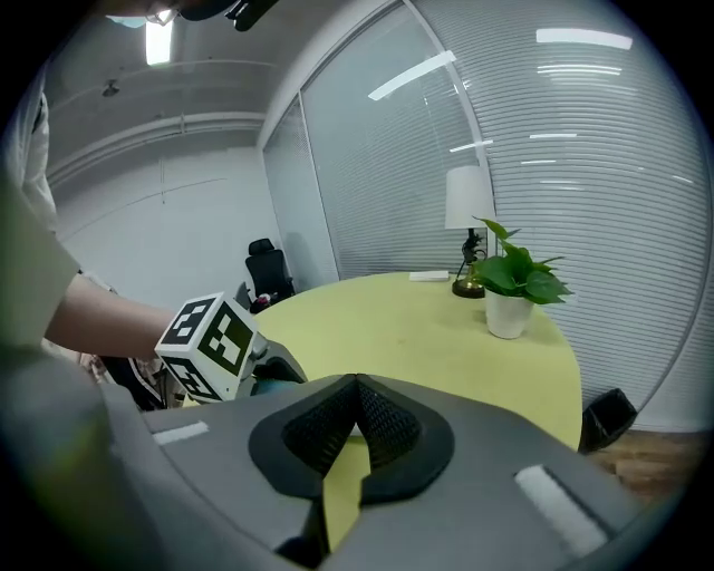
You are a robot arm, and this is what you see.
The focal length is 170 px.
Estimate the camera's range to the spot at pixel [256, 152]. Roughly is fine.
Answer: Its depth is about 172 cm.
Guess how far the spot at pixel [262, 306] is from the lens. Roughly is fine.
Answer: That's 178 cm.
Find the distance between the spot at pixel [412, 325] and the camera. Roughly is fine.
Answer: Somewhere near 39 cm.
